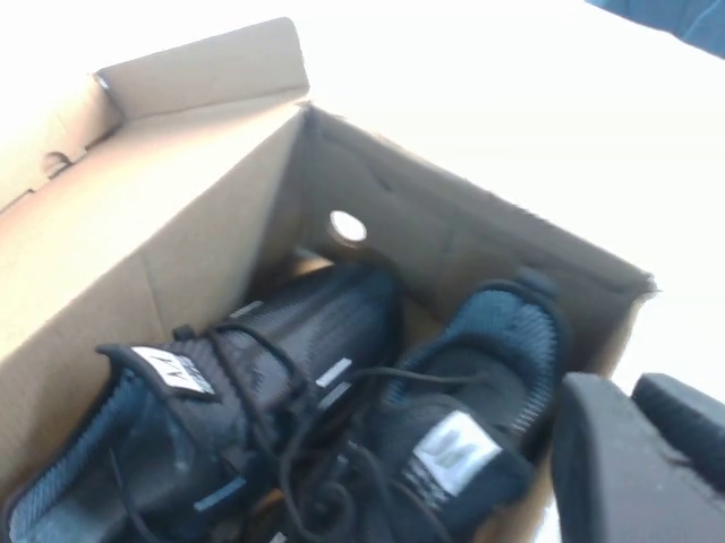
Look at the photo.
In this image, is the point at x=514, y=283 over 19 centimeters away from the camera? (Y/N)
Y.

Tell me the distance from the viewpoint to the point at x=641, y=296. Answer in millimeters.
About 325 millimeters.

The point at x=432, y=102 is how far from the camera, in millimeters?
About 600 millimeters.

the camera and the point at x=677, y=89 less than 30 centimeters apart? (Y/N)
N.

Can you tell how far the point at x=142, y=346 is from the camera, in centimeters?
About 30.2 centimeters.

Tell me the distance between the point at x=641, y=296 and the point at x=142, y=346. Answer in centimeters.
About 23.0 centimeters.

